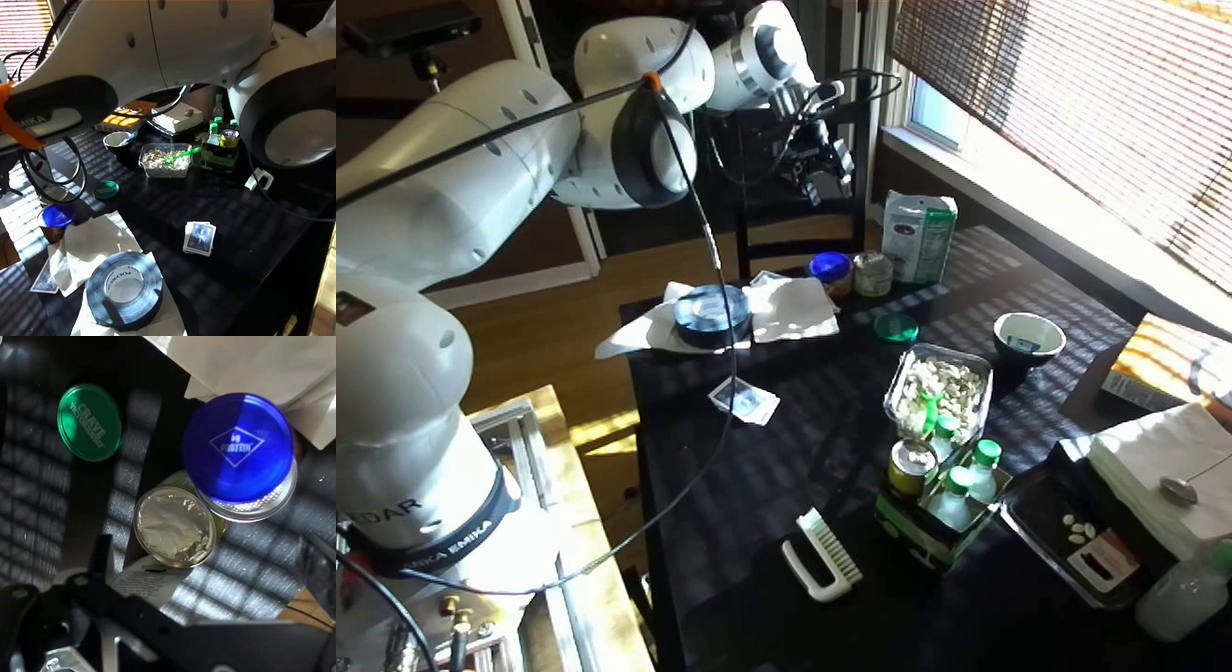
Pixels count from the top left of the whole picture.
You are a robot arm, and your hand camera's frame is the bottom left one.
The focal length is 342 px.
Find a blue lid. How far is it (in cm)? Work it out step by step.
Pixel: (239, 448)
Opposite edges: (237, 393), (237, 503)
Span in pixels = 503 - 393 = 110 px
Physical span ≈ 6.8 cm
Depth = focal length * physical span / span in pixels = 342 * 6.8 / 110 = 21.1 cm
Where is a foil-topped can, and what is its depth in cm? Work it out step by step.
Pixel: (175, 527)
Opposite edges: (144, 493), (204, 560)
Span in pixels = sqrt((204 - 144)^2 + (560 - 493)^2) = 90 px
Physical span ≈ 8.6 cm
Depth = focal length * physical span / span in pixels = 342 * 8.6 / 90 = 32.7 cm
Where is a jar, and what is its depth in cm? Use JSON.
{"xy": [262, 508], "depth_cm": 27.6}
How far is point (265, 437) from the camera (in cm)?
19.9
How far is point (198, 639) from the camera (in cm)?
7.9
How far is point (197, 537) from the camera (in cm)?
32.4
